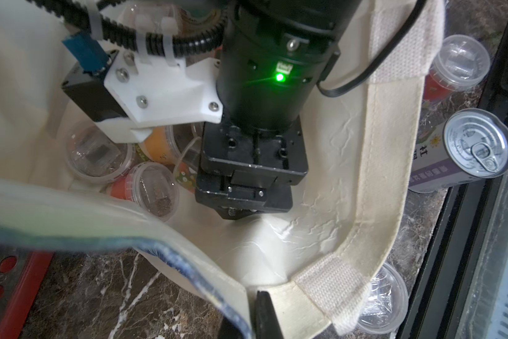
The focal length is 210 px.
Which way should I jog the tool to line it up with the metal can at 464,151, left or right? Right.
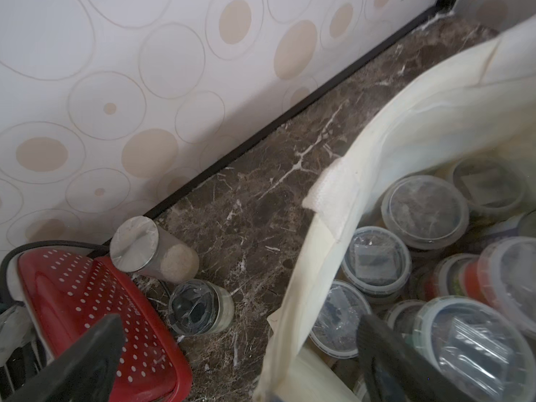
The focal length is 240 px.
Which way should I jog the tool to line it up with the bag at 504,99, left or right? Right.
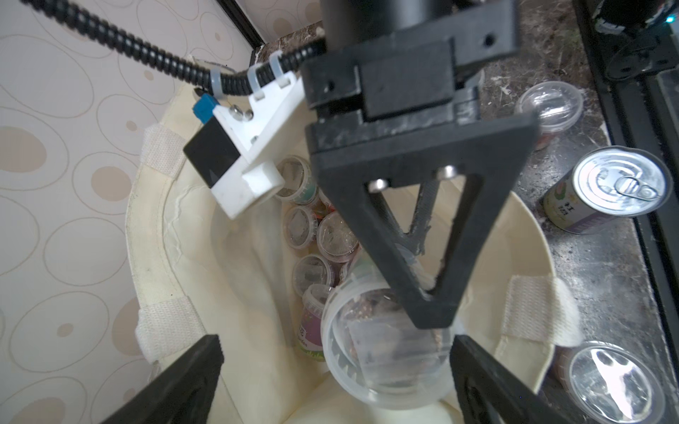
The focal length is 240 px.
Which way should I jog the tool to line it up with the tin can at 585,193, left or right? Right.
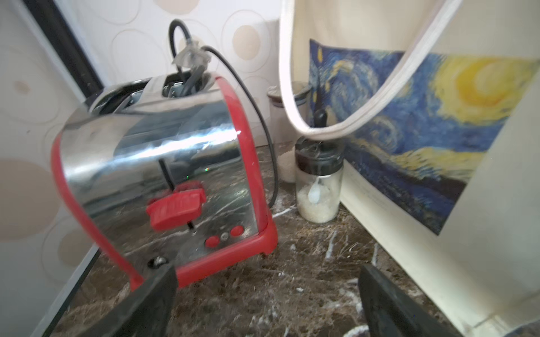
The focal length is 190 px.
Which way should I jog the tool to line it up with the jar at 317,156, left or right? Right.
